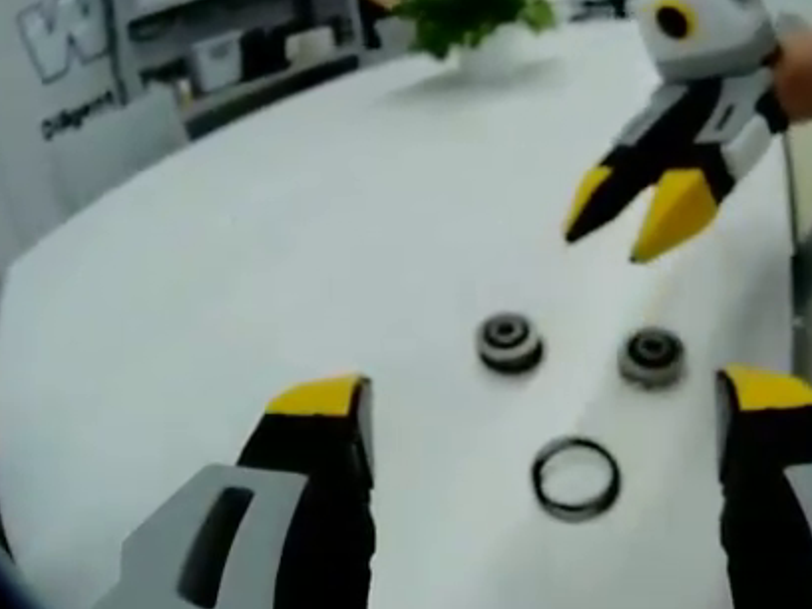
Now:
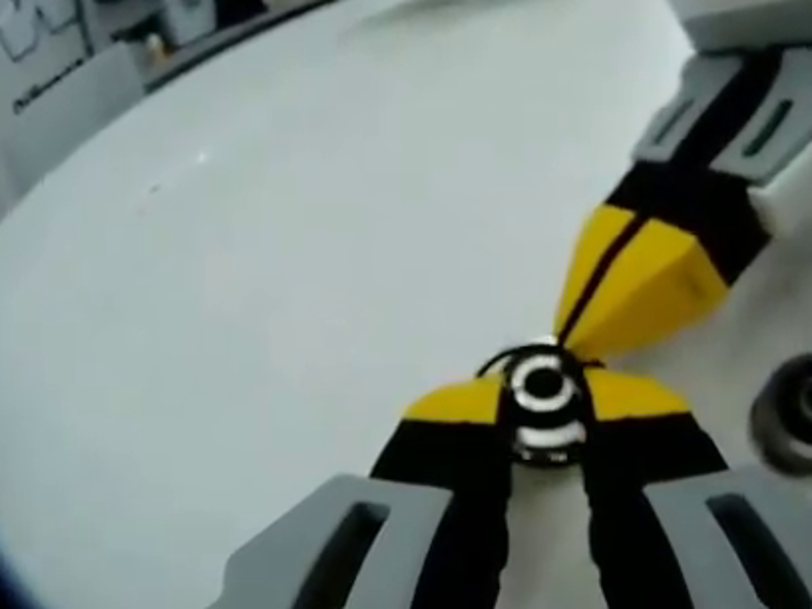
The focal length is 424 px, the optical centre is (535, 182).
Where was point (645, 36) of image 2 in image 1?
[613, 123]
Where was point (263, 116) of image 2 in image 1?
[317, 176]
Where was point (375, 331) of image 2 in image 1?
[417, 312]
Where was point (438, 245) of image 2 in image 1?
[455, 268]
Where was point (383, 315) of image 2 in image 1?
[422, 304]
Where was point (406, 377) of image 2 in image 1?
[436, 333]
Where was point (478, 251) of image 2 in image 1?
[478, 272]
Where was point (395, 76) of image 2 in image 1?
[420, 153]
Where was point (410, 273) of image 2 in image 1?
[438, 283]
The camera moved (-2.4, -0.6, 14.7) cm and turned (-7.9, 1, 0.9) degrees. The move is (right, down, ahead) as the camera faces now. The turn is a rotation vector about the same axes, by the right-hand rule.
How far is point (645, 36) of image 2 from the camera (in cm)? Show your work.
Match in image 1: (613, 123)
Lens distortion: too large to triangulate
Estimated depth ~ 46.4 cm
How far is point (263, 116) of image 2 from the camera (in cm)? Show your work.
Match in image 1: (317, 176)
Lens distortion: too large to triangulate
Estimated depth ~ 38.7 cm
